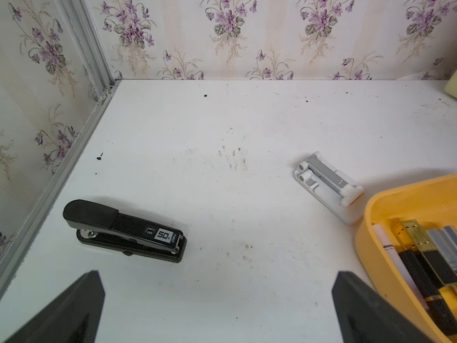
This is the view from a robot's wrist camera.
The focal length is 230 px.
The gap between the jaw tips and the black stapler at [125, 231] is about 218 millimetres.
